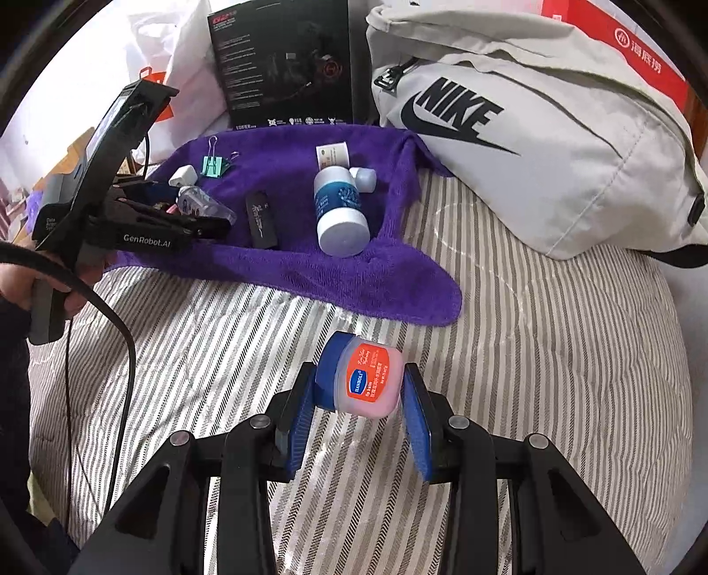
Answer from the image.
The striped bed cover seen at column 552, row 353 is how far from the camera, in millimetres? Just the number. 154
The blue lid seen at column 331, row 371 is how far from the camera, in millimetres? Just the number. 109
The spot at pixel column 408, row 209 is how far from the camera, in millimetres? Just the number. 232
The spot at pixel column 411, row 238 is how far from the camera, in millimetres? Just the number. 213
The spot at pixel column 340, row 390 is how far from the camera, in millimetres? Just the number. 106
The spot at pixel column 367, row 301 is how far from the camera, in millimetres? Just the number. 164
